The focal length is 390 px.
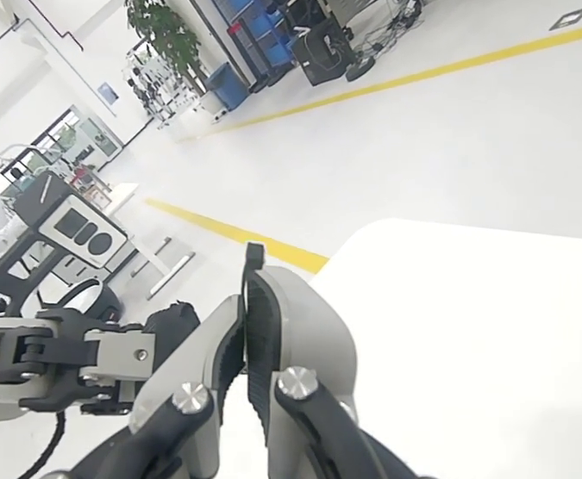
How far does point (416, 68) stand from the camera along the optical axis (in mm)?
2902

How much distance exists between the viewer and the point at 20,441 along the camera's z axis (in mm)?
2194

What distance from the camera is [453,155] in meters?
1.898

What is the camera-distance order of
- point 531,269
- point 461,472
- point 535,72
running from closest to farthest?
point 461,472
point 531,269
point 535,72

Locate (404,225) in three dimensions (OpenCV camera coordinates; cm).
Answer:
(15.1, -1.3, 55.7)

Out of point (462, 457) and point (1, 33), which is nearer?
point (462, 457)

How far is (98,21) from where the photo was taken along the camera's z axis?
251.98 inches

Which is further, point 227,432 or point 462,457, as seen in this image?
point 227,432

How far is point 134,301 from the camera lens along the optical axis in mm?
2787

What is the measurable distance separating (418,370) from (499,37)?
264.8 cm

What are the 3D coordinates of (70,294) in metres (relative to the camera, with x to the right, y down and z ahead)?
(-1.696, 0.428, 2.704)

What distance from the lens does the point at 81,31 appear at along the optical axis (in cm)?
634.0

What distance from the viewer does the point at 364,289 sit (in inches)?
19.77

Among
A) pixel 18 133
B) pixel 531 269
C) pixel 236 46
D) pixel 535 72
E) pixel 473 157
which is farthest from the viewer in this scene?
pixel 18 133

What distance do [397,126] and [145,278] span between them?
2.109 meters

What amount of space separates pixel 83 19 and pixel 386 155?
21.786 feet

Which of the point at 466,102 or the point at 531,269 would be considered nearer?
the point at 531,269

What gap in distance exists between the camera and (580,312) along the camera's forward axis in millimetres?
344

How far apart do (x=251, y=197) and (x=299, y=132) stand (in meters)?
0.824

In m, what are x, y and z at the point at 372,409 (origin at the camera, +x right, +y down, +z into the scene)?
(0.078, 0.168, 0.366)

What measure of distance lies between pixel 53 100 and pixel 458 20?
20.676ft

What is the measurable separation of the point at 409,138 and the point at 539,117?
0.614 meters

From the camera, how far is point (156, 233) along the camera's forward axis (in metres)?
3.692
